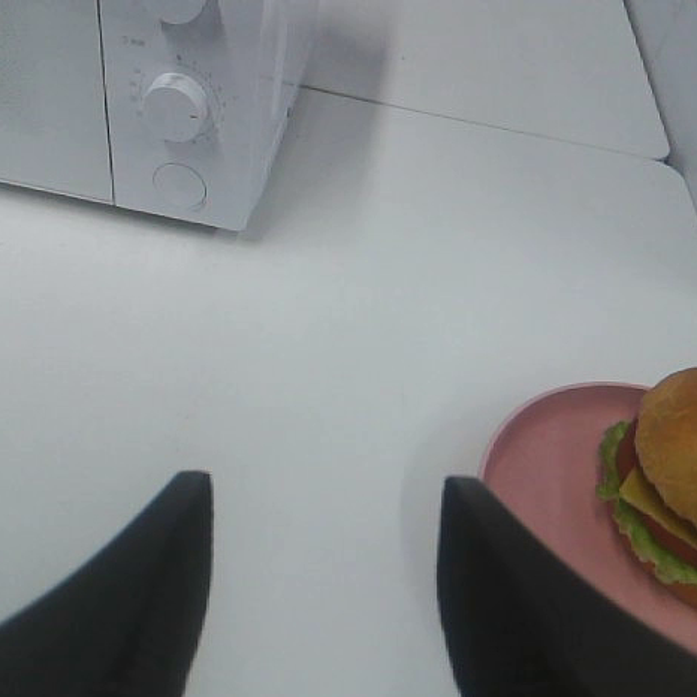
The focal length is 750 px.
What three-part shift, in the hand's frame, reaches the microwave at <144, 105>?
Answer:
Relative to the jaws and in their own frame, the microwave is 102mm to the left, 40mm up and 357mm forward.
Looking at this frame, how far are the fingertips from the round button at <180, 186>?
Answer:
From the fingertips, the distance to the round button at <180, 186> comes to 412mm.
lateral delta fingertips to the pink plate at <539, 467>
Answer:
The horizontal offset in the image from the tool tip to the pink plate is 123mm to the right.
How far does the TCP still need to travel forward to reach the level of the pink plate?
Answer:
Only counting the approach direction, the pink plate is forward of the fingertip plane by 267mm.
